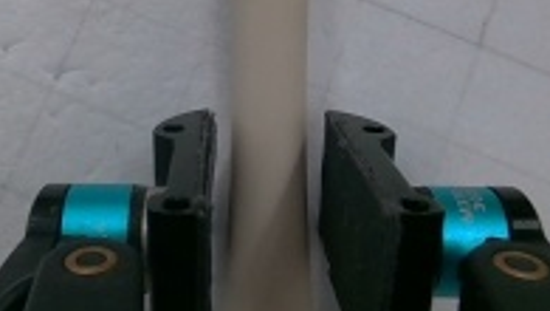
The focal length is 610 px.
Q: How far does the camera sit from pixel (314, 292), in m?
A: roughly 0.096 m
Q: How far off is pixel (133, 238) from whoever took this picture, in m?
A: roughly 0.073 m
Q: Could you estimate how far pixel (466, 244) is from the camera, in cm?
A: roughly 7.7 cm
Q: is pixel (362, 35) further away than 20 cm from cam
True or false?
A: false
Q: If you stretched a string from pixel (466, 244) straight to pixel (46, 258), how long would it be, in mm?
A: roughly 49 mm
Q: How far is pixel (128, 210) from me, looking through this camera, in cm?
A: roughly 7.5 cm
